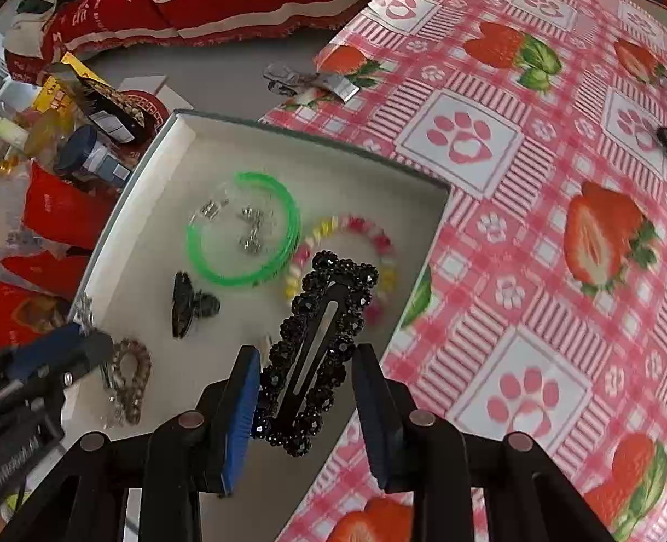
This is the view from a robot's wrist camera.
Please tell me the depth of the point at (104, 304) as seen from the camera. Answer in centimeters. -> 22.4 centimeters
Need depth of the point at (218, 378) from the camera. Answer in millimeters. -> 196 millimeters
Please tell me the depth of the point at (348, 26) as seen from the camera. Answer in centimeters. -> 24.7 centimeters
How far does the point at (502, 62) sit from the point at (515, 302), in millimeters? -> 197 millimeters
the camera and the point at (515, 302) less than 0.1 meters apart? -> no
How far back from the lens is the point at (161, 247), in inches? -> 8.9 inches
